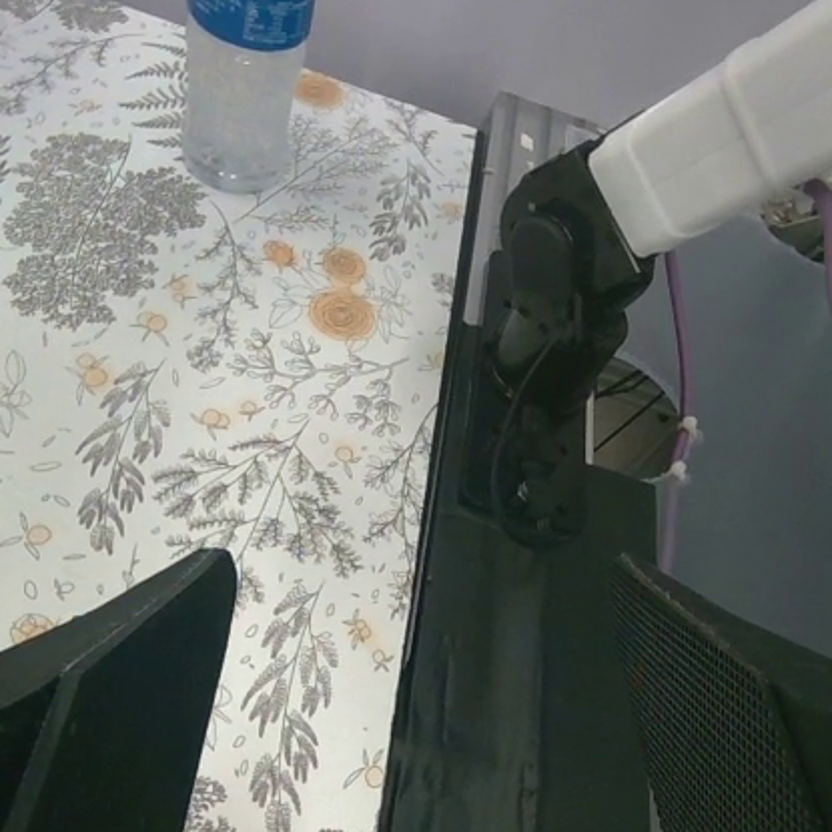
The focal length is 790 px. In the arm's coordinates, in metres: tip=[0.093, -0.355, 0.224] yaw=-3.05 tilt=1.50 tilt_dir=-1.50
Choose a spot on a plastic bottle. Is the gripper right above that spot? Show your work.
Plastic bottle: pixel (249, 29)
Where the gripper would land: (266, 803)
Gap right in the image ≈ -0.068 m
Gap up in the image ≈ 0.347 m
Image right, in the arm's axes = (cos(yaw), sin(yaw)) = (cos(-3.05), sin(-3.05)) = (-0.996, -0.091)
Image up, in the arm's axes = (-sin(yaw), cos(yaw)) = (0.091, -0.996)
Move = gap right × image right + gap up × image up = -0.068 × (-0.996, -0.091) + 0.347 × (0.091, -0.996) = (0.099, -0.339) m
Target = tip + move = (0.093, -0.355) + (0.099, -0.339) = (0.192, -0.694) m
Distance to move = √(0.099² + (-0.339)²) = 0.353 m
Lined up (within 0.02 m)? 0.353 ≥ 0.02, so no
